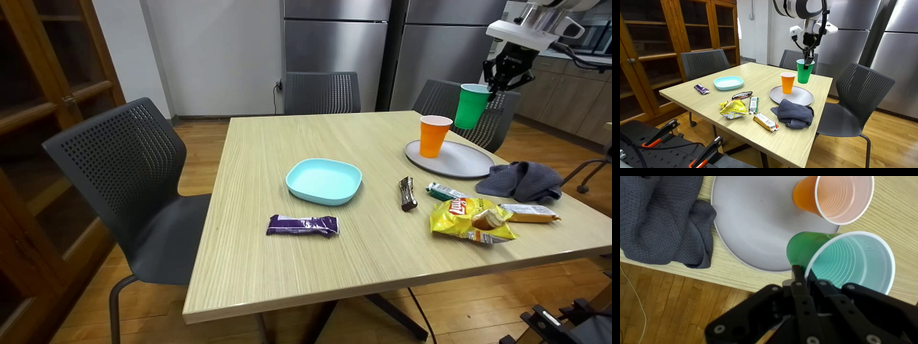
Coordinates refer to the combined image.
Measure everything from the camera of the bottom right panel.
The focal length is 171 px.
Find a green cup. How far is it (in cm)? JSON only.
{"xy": [838, 260], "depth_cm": 22.4}
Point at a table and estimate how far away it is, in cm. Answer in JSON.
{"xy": [724, 271], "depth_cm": 35.8}
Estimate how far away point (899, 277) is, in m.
0.48
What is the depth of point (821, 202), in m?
0.33
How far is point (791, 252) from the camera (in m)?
0.22
